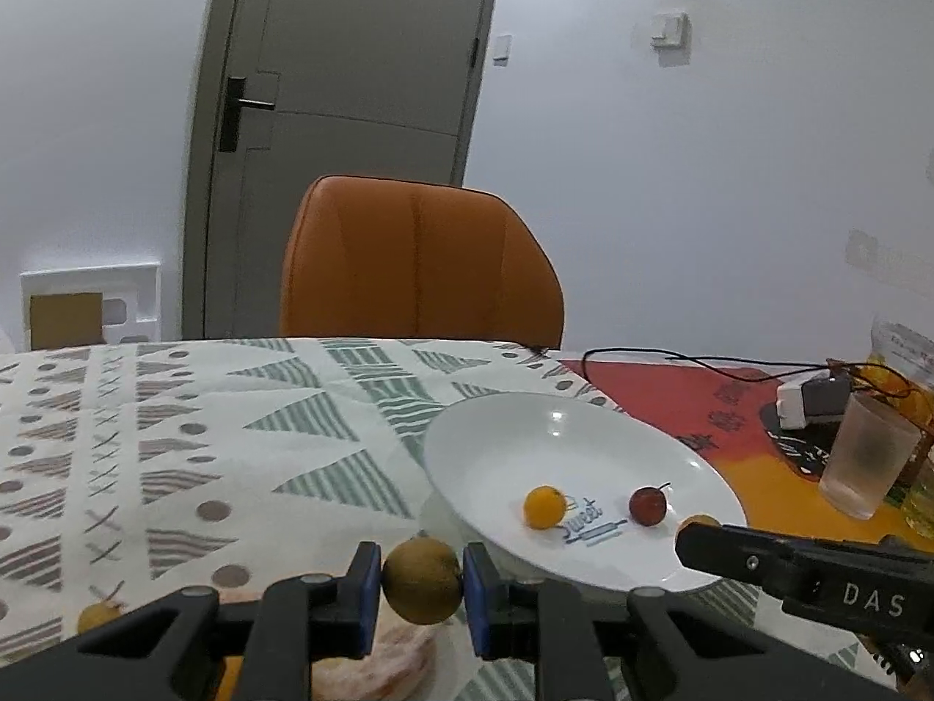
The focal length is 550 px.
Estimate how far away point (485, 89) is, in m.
1.55
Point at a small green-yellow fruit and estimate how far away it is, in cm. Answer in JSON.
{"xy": [420, 572], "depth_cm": 13.2}
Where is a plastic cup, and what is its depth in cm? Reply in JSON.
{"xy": [876, 440], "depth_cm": 36.6}
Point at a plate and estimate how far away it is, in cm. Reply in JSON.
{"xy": [509, 443], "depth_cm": 37.4}
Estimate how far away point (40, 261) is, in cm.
130.7
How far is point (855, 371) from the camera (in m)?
0.56
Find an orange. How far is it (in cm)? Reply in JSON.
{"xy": [546, 506], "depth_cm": 30.7}
